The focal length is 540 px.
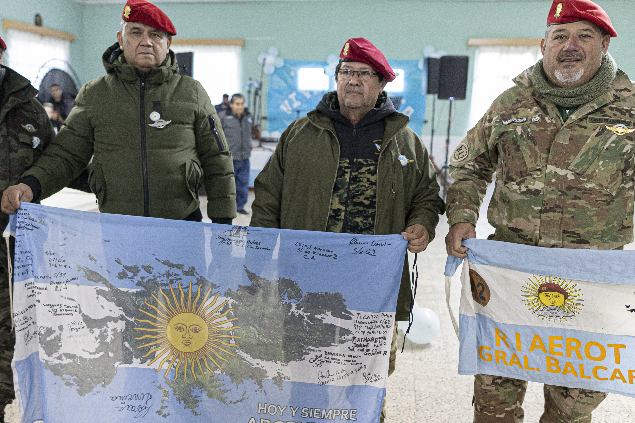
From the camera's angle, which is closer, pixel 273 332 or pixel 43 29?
pixel 273 332

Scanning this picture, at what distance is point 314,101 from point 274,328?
8.55 metres

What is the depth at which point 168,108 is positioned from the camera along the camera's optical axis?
1922mm

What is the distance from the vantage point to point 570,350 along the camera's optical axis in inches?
65.2

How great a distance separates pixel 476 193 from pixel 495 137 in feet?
0.61

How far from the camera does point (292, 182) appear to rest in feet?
5.88

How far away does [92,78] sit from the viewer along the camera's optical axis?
1063cm

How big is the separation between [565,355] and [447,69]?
6556 mm

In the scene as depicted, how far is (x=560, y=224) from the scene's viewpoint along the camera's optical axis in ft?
5.44

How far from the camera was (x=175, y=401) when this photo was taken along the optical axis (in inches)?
66.5

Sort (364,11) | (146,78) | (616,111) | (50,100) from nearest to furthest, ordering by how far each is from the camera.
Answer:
(616,111), (146,78), (50,100), (364,11)

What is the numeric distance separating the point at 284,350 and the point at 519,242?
2.65 ft

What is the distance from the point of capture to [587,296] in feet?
5.32

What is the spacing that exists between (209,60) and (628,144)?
9474 millimetres

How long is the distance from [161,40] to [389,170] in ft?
3.11

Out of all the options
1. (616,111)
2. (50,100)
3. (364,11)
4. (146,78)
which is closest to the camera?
(616,111)

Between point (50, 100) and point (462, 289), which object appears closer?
point (462, 289)

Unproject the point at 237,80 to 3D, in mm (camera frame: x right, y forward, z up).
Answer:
(-1534, 10143, 2490)

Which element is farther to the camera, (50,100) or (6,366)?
(50,100)

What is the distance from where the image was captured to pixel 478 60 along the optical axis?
9.74 metres

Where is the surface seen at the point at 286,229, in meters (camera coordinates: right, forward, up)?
(-0.10, 1.67, -0.06)

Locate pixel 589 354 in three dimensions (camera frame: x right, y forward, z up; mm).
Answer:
(802, 1644, -423)

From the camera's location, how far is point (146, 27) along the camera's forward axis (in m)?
1.87
